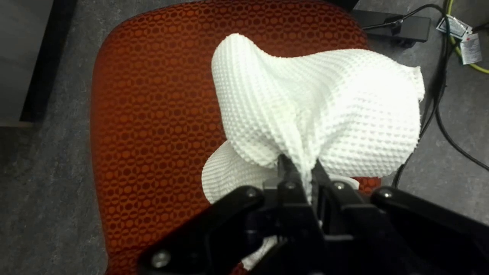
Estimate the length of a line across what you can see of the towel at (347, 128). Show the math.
Actual span ≈ 11.6 cm
Opposite edges: (221, 118), (419, 135)
Span in the image = √((419 − 221)² + (135 − 118)²) = 199 px
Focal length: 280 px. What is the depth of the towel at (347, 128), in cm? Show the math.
Depth = focal length × actual span ÷ span in the image = 280 × 11.6 ÷ 199 = 16.3 cm
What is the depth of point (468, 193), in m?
0.917
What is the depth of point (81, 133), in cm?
102.6
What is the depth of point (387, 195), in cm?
11.7
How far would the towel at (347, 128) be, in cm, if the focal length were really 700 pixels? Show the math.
Depth = focal length × actual span ÷ span in the image = 700 × 11.6 ÷ 199 = 40.8 cm
